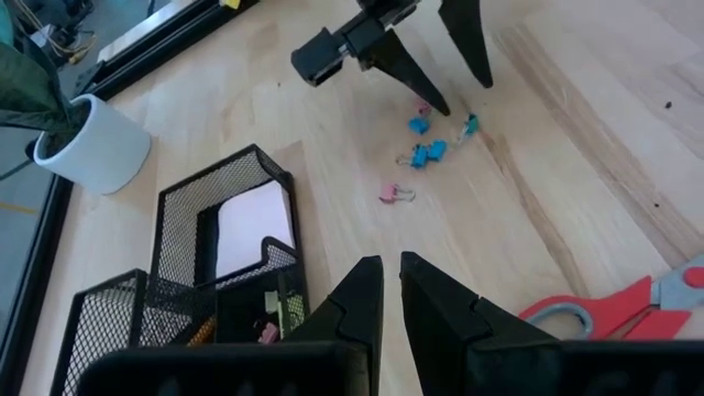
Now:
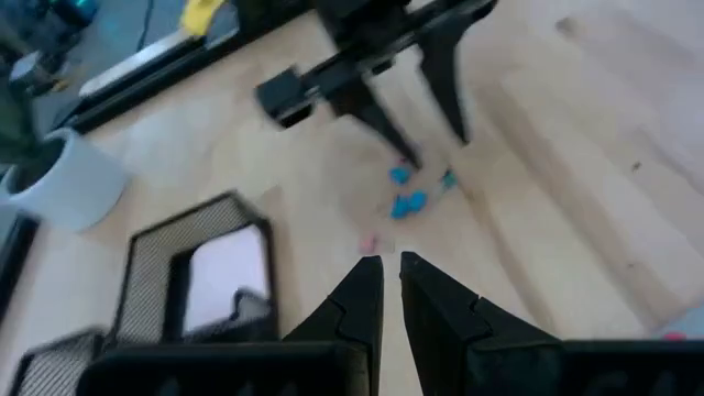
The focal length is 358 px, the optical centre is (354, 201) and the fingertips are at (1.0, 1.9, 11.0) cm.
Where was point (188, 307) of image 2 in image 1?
[218, 256]
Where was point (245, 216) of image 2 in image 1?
[267, 171]
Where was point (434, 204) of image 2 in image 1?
[454, 151]
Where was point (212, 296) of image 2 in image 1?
[241, 245]
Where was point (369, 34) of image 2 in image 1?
out of view
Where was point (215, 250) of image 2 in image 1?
[240, 203]
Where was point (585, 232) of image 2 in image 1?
[610, 173]
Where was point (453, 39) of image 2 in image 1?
out of view
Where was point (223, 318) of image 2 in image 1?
[252, 265]
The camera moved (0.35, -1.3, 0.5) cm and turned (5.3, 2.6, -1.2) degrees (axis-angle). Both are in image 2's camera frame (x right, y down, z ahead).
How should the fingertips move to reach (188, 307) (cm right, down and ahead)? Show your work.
Match in image 1: (218, 256)
Lens distortion: small, but the parallax is too slight for a reliable depth
Depth by eye ≈ 27.7 cm
Right of the camera ≈ -13.0 cm
Down from the camera ≈ 8.3 cm
Offset = (right, down, depth) - fingertips = (-13.0, 8.3, 27.7) - (1.0, 1.9, 11.0) = (-14.0, 6.4, 16.7) cm
If I closed now, would that point be between the fingertips? no
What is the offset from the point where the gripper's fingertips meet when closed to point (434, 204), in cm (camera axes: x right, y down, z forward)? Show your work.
Match in image 1: (454, 151)
Lens distortion: small
Corrected for the turn = (454, 151) rotated by (-5.3, -2.6, 1.2) degrees = (437, 187)
Shift in y = 187 - 204 = -17 px
Pixels from centre = 187 - 201 = -14 px
Depth = (focal length · move down - pixels from centre · move ahead) / shift = (358 · (-1.3) - (-14) · 0.5) / (-17) = (-465.4 - (-7)) / (-17) = -458.4 / (-17) = 27.0 cm
Right of the camera = (x - centre x) · depth / focal length = (434 - 354) · 27.0 / 358 = 6.0 cm
Down from the camera = (y - centre y) · depth / focal length = (204 - 201) · 27.0 / 358 = 0.2 cm
Offset = (right, down, depth) - fingertips = (6.0, 0.2, 27.0) - (1.0, 1.9, 11.0) = (5.0, -1.7, 16.0) cm
If I closed now, would that point be between the fingertips? no
